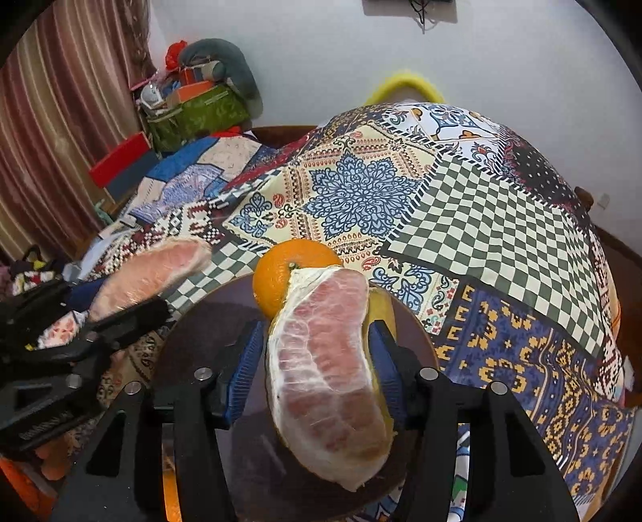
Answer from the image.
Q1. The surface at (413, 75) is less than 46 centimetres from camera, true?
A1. Nope.

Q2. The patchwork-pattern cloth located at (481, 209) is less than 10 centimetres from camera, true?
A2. Nope.

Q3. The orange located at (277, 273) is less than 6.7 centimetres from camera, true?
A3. Nope.

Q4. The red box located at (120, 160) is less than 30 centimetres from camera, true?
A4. Nope.

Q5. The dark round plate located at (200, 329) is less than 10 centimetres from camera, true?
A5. Nope.

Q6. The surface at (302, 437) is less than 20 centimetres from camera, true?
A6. Yep.

